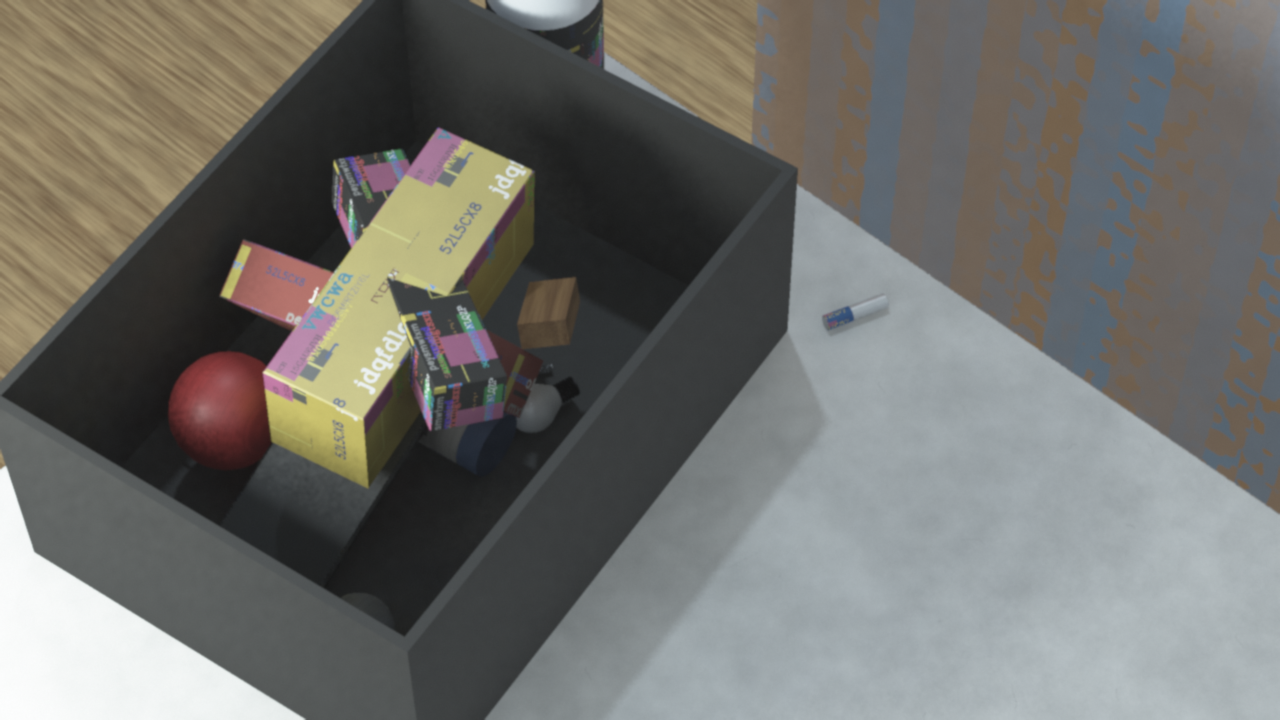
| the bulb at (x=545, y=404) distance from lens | 188 centimetres |
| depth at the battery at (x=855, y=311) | 195 centimetres |
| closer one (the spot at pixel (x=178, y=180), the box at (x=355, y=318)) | The box at (x=355, y=318) |
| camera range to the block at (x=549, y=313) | 181 centimetres |
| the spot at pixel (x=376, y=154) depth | 184 centimetres |
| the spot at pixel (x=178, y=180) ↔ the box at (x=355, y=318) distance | 135 centimetres |
